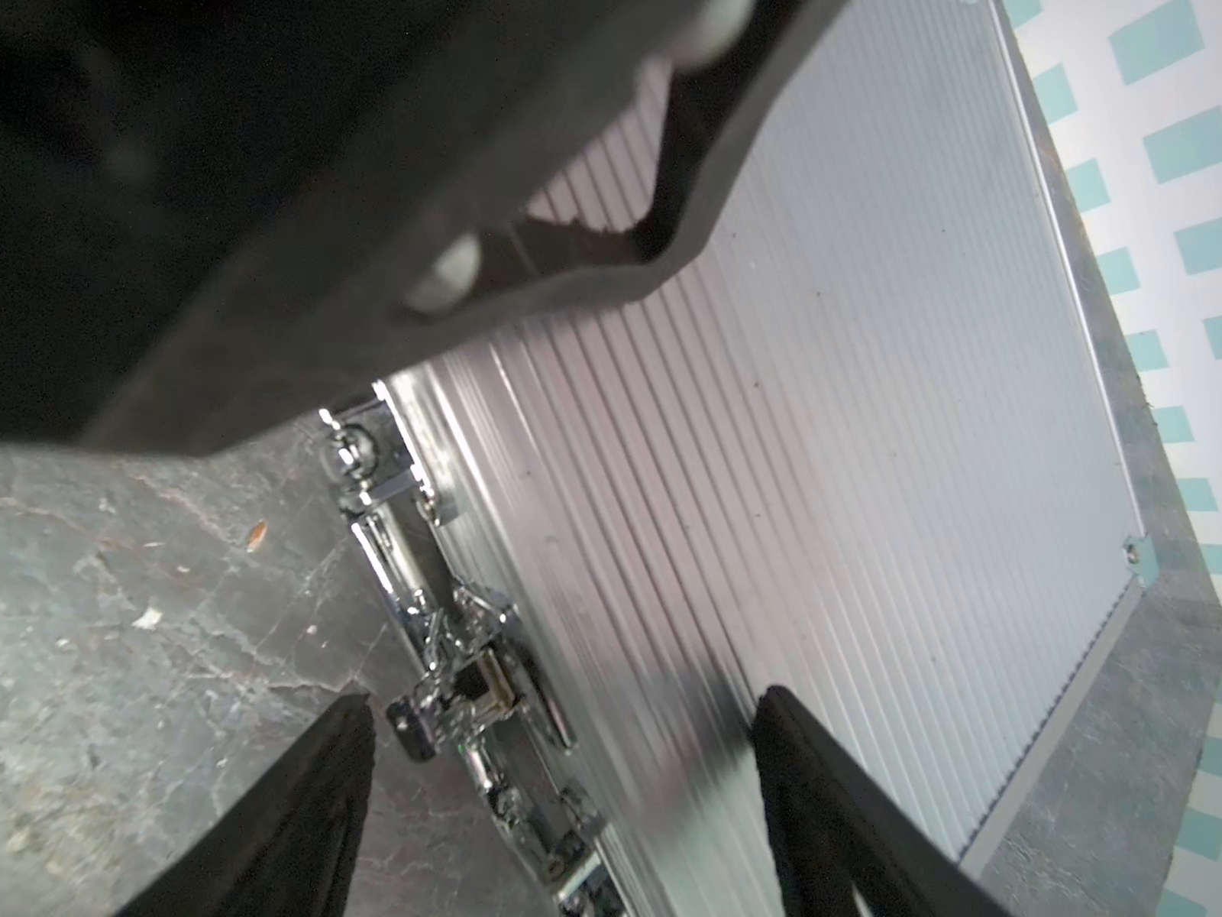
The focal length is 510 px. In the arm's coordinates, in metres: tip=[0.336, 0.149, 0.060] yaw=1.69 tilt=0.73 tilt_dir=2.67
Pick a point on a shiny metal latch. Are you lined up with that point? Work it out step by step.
Shiny metal latch: at (479, 704)
Spot straight below the gripper: (559, 737)
Gap right in the picture: about -0.013 m
Gap up in the picture: about 0.004 m
Picture right, in the arm's axes = (cos(yaw), sin(yaw)) = (cos(1.69), sin(1.69)) = (-0.119, 0.993)
Picture up, in the arm's axes = (-sin(yaw), cos(yaw)) = (-0.993, -0.119)
Move = gap right * picture right + gap up * picture up = -0.013 * (-0.119, 0.993) + 0.004 * (-0.993, -0.119) = (-0.002, -0.013) m
New position = tip + move = (0.336, 0.149) + (-0.002, -0.013) = (0.334, 0.136) m
Length of the move = sqrt((-0.002)^2 + (-0.013)^2) = 0.013 m
Lined up (within 0.02 m)? 0.013 < 0.02, so yes
